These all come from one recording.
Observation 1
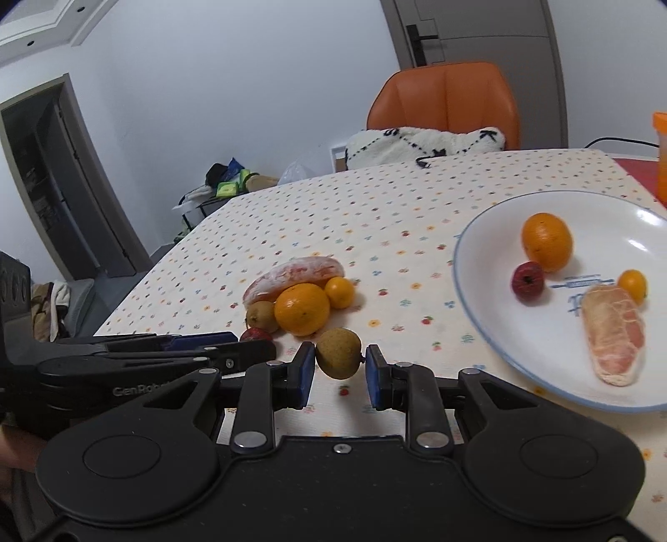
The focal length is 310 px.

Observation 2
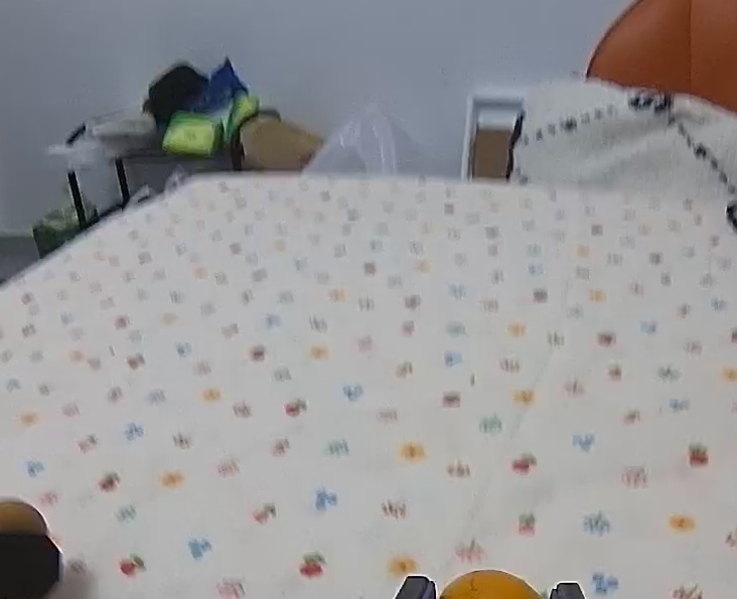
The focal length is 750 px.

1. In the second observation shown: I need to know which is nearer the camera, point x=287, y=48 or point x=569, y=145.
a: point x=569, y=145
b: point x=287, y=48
a
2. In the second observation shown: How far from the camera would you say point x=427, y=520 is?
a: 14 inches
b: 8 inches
b
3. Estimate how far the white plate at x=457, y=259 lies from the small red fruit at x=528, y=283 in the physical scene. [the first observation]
2 inches
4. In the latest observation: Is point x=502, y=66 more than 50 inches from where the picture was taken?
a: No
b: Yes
b
